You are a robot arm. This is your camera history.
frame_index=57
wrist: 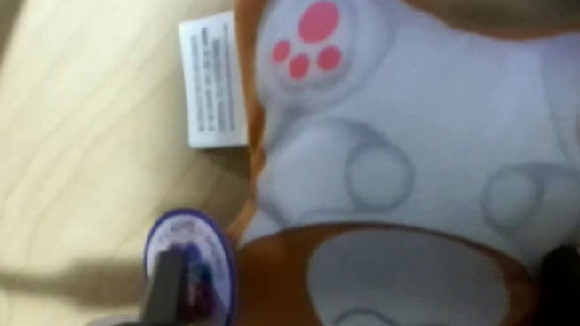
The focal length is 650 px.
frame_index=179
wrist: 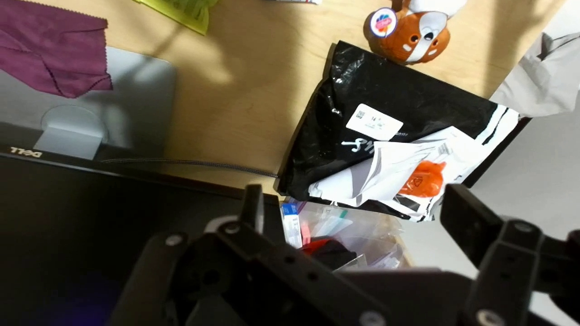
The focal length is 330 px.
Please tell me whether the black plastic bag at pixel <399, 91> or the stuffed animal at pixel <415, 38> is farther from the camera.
Of the two, the black plastic bag at pixel <399, 91> and the stuffed animal at pixel <415, 38>, the farther is the black plastic bag.

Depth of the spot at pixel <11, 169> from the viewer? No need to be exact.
The camera sees the spot at pixel <11, 169> at a depth of 32 centimetres.

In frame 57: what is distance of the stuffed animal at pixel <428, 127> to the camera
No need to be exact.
In camera coordinates, the stuffed animal at pixel <428, 127> has a depth of 13 centimetres.

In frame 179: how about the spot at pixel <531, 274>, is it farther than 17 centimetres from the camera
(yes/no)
no

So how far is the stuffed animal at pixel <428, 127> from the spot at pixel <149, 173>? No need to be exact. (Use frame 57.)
The vector from the stuffed animal at pixel <428, 127> to the spot at pixel <149, 173> has a length of 8 centimetres.

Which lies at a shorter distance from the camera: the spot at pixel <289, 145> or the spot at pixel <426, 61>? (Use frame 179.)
Comparing the spot at pixel <289, 145> and the spot at pixel <426, 61>, the smaller distance from the camera belongs to the spot at pixel <426, 61>.

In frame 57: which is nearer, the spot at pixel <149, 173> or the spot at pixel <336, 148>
Between the spot at pixel <149, 173> and the spot at pixel <336, 148>, the lens is nearest to the spot at pixel <336, 148>.

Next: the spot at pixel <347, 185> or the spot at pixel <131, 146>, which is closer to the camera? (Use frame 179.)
Depth-wise, of the spot at pixel <347, 185> and the spot at pixel <131, 146>, the nearer is the spot at pixel <131, 146>.

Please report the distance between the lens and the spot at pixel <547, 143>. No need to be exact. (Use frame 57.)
The distance between the lens and the spot at pixel <547, 143> is 14 centimetres.

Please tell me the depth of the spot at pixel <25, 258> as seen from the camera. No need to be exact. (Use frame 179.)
The depth of the spot at pixel <25, 258> is 27 centimetres.

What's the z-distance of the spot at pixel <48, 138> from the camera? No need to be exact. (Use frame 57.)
The camera's distance to the spot at pixel <48, 138> comes out to 17 centimetres.

